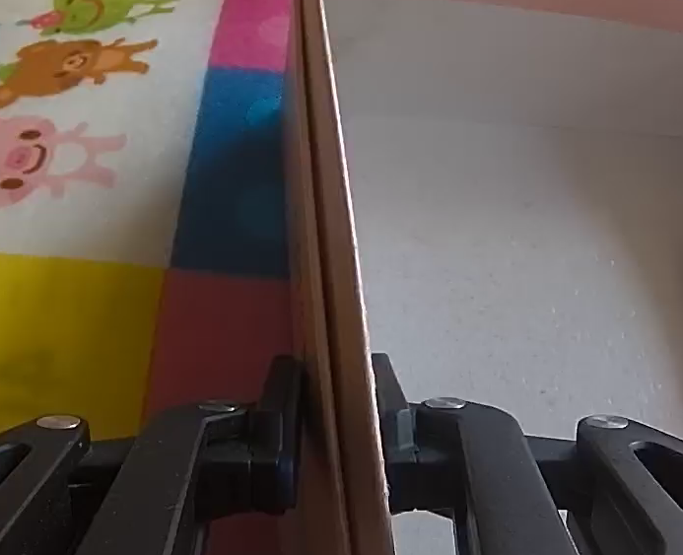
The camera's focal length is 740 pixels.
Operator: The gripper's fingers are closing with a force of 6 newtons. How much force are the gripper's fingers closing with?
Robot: The gripper's fingers are closing with a force of 6 newtons.
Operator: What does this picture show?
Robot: A black two-fingered gripper is holding the edge of a thin brown panel, with a colourful cartoon-animal surface on the left and a plain whitish surface on the right.
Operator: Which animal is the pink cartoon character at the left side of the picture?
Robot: Pig
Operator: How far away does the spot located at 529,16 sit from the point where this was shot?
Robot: 9.0 inches
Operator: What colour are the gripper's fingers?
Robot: Black
